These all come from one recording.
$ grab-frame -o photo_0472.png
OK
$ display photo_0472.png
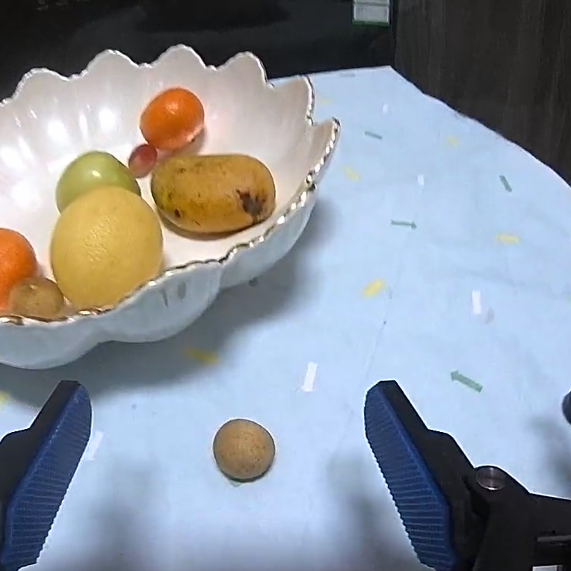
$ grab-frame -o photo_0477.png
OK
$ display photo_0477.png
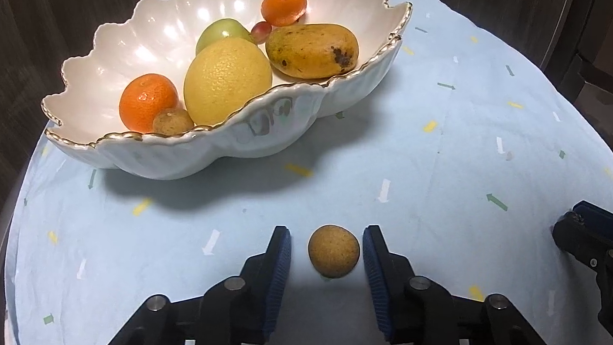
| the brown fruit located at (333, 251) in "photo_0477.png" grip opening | 24 mm |
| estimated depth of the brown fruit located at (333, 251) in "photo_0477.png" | 106 mm |
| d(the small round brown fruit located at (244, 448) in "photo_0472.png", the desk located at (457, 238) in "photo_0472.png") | 176 mm |
